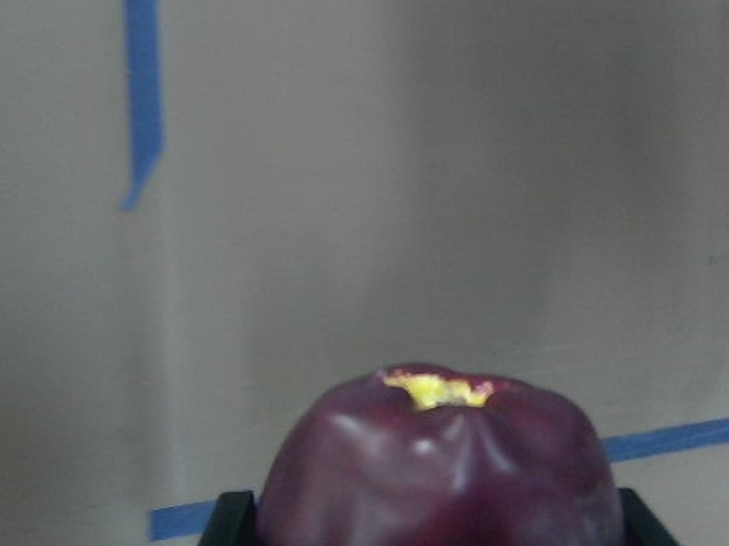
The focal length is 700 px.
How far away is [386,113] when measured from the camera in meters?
0.232

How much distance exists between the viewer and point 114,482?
0.216 meters

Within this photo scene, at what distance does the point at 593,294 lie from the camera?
10.07 inches

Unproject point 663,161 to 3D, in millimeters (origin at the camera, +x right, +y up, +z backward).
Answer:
(113, 42, -261)

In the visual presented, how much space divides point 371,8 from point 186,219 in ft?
0.302

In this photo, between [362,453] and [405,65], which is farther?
[405,65]

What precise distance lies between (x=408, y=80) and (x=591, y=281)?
9.9 centimetres

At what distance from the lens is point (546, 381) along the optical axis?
0.253 meters

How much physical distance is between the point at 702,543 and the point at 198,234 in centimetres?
22.8

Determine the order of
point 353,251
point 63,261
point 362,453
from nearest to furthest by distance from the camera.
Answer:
point 362,453 < point 63,261 < point 353,251

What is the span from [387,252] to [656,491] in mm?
142

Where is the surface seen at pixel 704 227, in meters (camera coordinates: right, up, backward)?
(0.131, 0.018, -0.267)

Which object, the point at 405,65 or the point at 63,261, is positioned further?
the point at 405,65

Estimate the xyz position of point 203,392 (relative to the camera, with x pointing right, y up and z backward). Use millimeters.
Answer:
(-51, -38, -221)

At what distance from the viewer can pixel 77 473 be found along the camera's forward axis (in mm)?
213

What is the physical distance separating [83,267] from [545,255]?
0.155m

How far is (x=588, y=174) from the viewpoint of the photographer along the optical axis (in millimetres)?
253

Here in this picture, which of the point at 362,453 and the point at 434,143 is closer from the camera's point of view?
the point at 362,453

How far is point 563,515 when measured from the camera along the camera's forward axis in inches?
5.57

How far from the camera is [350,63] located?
22.8 centimetres

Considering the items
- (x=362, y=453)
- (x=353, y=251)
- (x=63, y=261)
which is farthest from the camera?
(x=353, y=251)

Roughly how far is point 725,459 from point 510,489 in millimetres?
178

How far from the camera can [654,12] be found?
25.6 cm
